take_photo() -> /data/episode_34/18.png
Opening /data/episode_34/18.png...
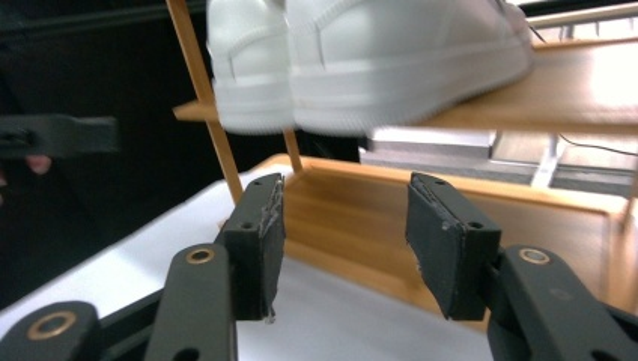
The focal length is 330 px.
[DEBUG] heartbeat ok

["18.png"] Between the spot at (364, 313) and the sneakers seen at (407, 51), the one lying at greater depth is the spot at (364, 313).
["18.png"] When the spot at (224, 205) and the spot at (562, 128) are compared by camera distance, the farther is the spot at (224, 205).
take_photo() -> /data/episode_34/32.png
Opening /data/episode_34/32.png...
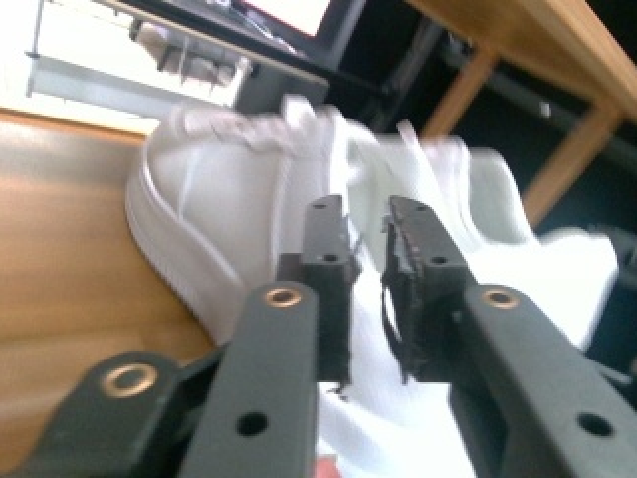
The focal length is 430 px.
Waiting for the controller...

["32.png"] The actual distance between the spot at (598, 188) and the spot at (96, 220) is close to 125 cm.
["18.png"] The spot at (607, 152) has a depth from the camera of 159 cm.
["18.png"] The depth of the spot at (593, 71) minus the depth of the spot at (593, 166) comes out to -127 cm.
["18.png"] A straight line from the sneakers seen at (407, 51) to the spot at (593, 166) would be 180 cm long.
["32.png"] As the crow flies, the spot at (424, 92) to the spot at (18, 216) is 155 cm.
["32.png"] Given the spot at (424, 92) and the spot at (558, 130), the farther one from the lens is the spot at (424, 92).
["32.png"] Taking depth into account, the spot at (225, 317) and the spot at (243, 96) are 148 cm apart.
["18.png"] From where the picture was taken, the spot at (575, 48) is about 30 cm away.
